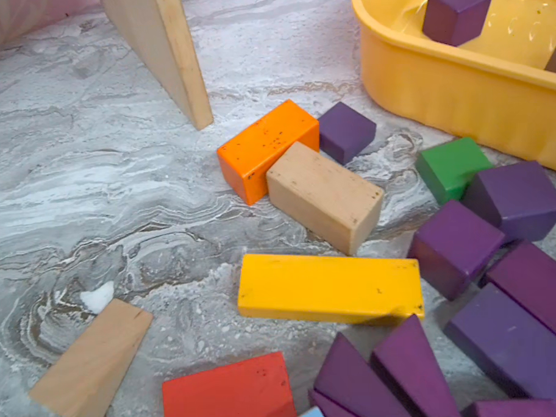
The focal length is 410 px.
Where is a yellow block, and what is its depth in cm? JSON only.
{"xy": [289, 287], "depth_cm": 21.3}
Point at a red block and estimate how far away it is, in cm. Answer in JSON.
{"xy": [224, 404], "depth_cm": 18.8}
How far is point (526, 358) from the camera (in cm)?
17.7
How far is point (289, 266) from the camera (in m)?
0.218
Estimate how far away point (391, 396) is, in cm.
16.5
